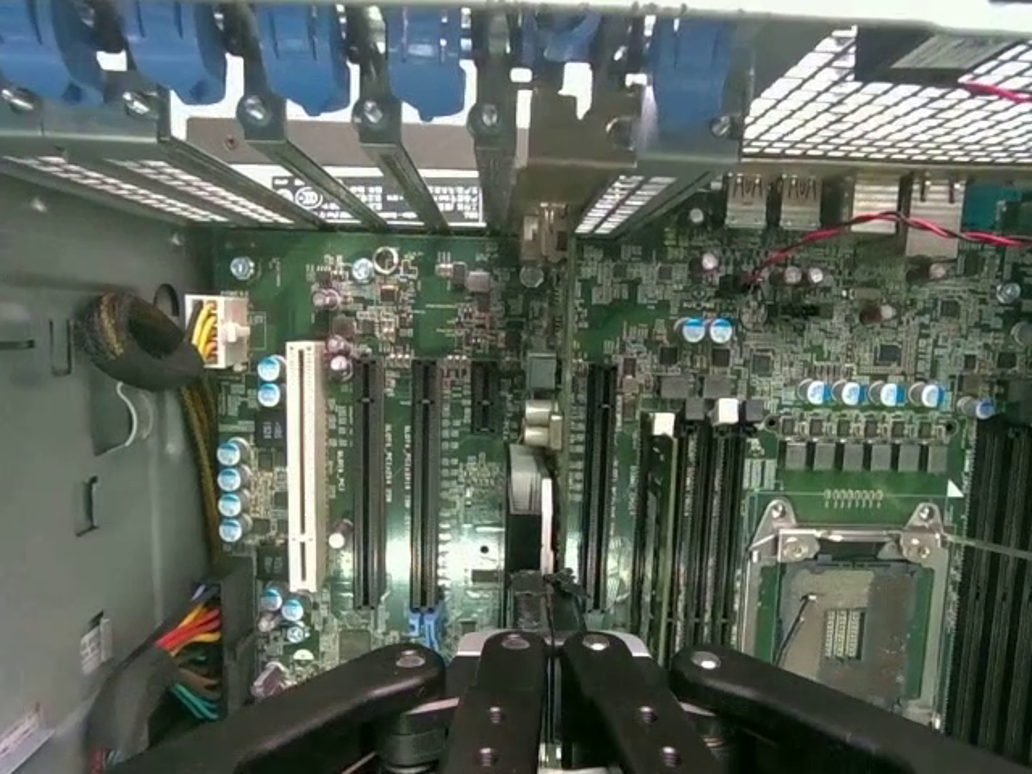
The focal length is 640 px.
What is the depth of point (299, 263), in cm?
22.0
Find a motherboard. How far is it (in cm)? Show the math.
Location: (750, 450)
Endpoints: (223, 443), (971, 472)
Apparent size = √((971 - 223)² + (472 - 443)²) = 749 px
Physical size ≈ 27.0 cm
Depth = focal length · physical size / apparent size = 640 · 27.0 / 749 = 23.1 cm
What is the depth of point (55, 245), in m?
0.152
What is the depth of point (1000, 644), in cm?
23.7
